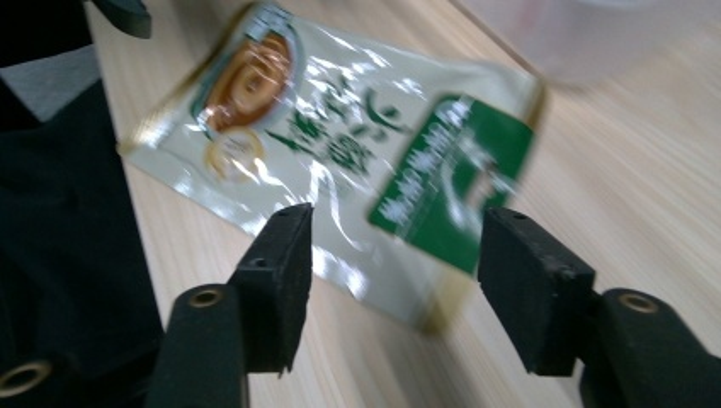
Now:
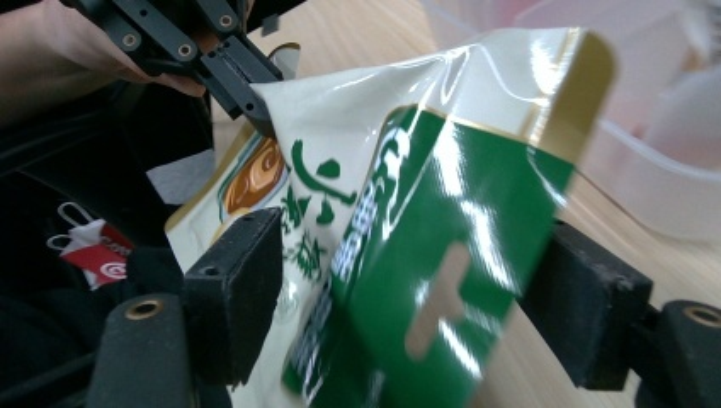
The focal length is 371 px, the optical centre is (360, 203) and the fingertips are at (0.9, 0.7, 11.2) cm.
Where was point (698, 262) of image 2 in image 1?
[594, 112]
